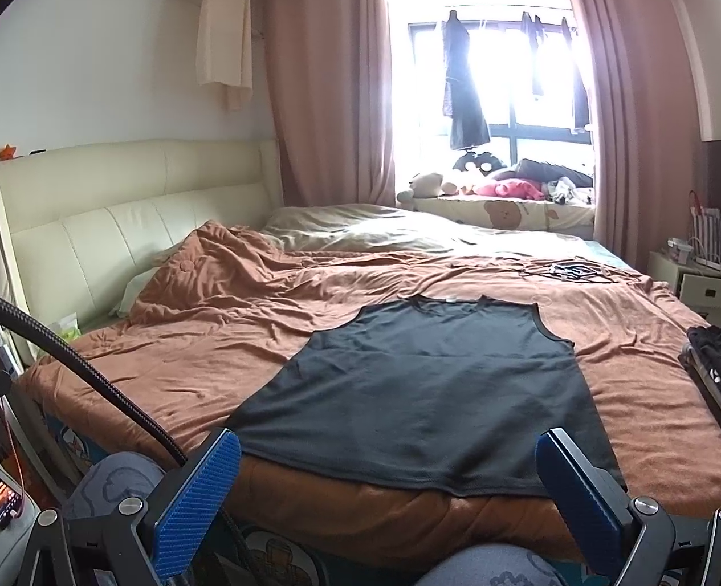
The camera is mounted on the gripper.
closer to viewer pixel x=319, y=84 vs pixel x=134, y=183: pixel x=134, y=183
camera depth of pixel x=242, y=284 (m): 1.000
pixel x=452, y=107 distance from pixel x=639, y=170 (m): 1.126
